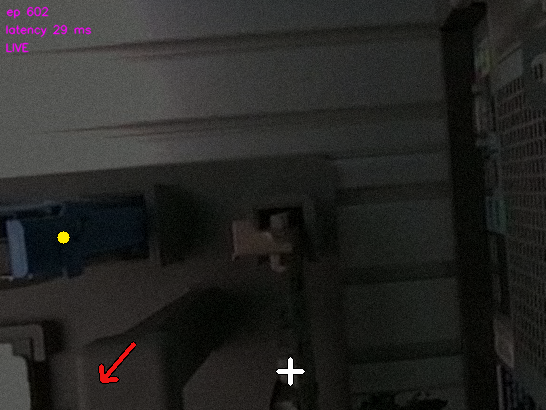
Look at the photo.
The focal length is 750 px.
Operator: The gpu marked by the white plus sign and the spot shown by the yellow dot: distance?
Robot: About 0.107 m.
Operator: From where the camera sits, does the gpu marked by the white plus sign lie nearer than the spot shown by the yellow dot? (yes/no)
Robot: No.
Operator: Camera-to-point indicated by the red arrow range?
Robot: About 0.234 m.
